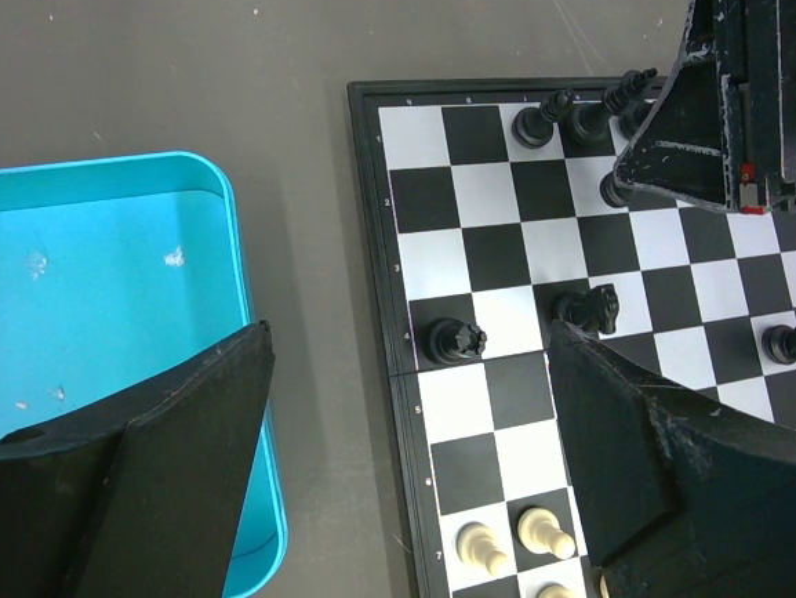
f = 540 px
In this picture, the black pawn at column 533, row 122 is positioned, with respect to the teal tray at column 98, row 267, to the right.
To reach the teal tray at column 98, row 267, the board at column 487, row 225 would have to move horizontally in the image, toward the left.
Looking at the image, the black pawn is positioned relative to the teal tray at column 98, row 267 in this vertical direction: up.
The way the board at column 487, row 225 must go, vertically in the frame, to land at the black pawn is up.
